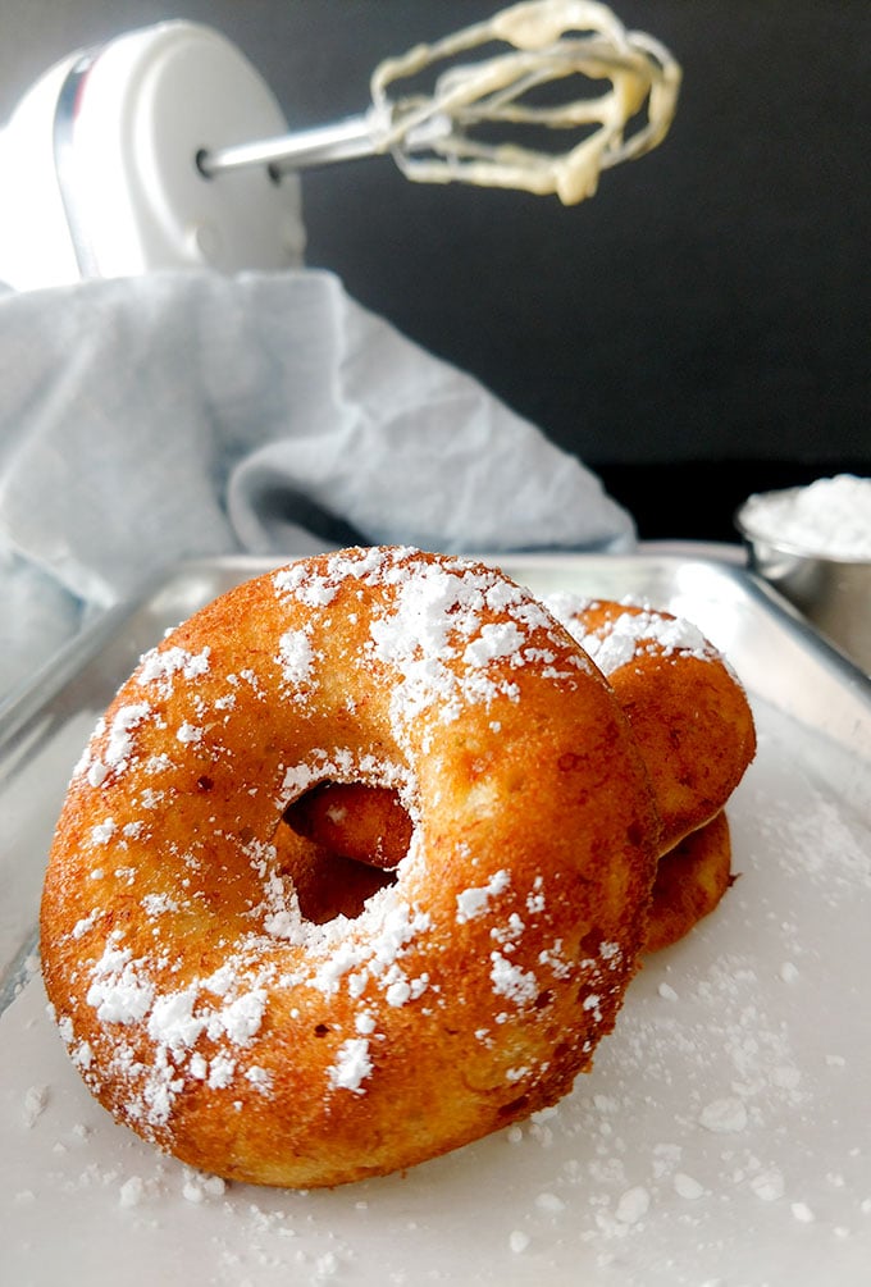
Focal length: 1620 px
Please tell me the depth of the doughnut at (410,939) as seen from the camera. 19.7 cm
Roughly how far is the doughnut at (410,939) from the surface at (516,643) in the actual scene? 4.1 cm
how far away is the surface at (64,743) from the camera in this shot 29.2 cm
